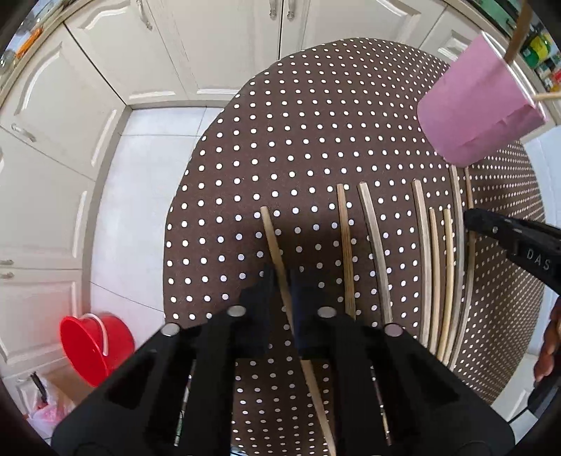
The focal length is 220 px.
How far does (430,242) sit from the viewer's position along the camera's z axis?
129 millimetres

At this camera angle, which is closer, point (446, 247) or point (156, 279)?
point (446, 247)

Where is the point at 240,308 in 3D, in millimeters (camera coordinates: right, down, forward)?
(-16, 35, 76)

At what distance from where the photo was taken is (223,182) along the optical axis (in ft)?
0.421

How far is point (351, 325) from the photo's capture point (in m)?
0.066

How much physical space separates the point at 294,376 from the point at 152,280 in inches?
32.66

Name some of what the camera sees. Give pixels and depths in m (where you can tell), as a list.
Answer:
- round table (298, 123): 0.138 m
- red bucket (91, 346)

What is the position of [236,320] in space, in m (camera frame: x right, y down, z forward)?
(-0.016, 0.037, 0.070)

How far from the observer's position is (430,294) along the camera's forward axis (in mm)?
118

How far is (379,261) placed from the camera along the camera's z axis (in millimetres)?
124

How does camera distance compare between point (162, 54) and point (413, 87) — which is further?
point (162, 54)

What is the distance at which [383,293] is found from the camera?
0.120 m

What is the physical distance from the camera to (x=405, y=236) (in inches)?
5.05

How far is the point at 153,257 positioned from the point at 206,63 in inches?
29.70

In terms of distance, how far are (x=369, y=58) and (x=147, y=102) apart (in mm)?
1049

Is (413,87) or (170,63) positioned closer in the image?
(413,87)

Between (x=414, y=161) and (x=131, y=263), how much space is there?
97.5 centimetres

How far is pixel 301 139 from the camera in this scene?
13.6 cm
